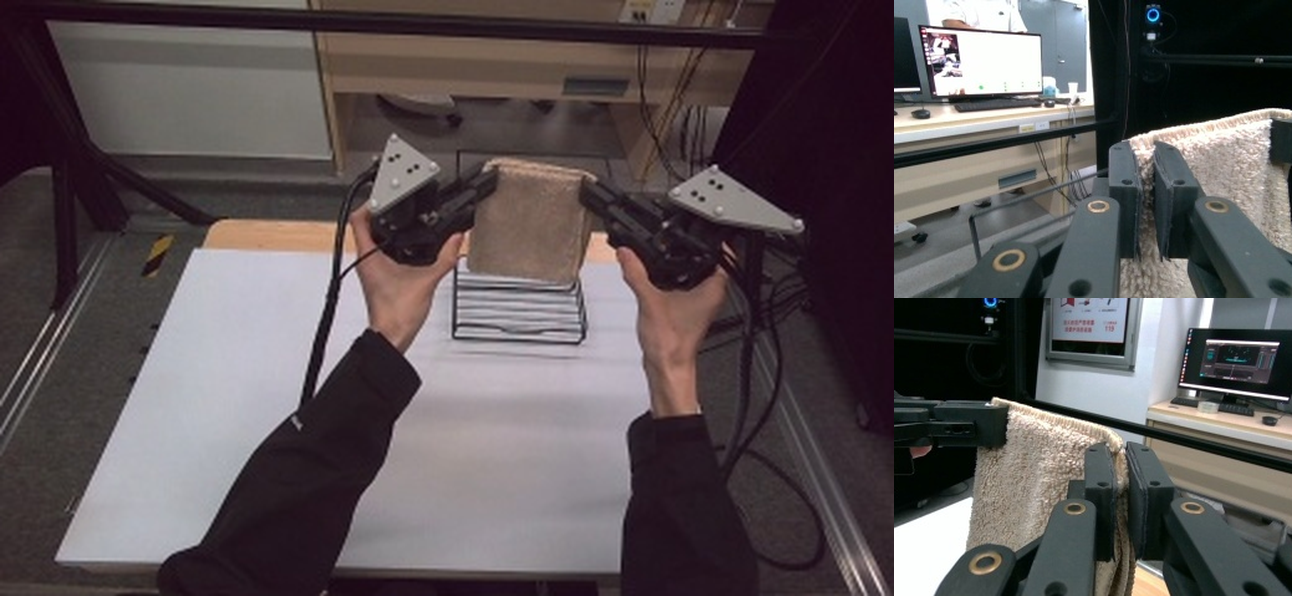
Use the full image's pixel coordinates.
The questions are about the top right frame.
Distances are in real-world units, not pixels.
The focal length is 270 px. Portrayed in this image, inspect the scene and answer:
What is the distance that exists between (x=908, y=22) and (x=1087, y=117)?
38.79 inches

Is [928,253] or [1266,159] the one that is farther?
[928,253]

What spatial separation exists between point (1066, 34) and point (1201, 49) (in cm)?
366.8

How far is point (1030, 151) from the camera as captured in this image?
148.4 centimetres

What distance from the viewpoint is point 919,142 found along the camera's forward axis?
1.126 meters

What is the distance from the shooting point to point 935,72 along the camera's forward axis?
4.677ft

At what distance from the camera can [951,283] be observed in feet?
4.169

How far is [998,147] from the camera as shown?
1024 millimetres

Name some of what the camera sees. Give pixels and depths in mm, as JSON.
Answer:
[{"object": "black keyboard", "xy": [996, 104], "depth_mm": 1495}, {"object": "pale wooden desk", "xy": [944, 124], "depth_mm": 1184}]

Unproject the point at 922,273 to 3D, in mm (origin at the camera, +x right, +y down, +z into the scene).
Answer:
(-805, 592, 1329)

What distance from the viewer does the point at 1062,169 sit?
162.9 cm

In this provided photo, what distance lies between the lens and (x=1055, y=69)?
4450 millimetres

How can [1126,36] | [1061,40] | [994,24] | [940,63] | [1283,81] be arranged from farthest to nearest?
1. [1061,40]
2. [994,24]
3. [940,63]
4. [1126,36]
5. [1283,81]

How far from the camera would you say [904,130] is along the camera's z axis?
3.586 ft

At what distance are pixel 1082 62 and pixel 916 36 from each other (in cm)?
353.9

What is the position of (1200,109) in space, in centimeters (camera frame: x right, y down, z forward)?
(50.7, -18.4, 123.0)

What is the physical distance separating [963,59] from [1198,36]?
1.185 m

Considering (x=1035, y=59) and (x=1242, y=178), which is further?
(x=1035, y=59)
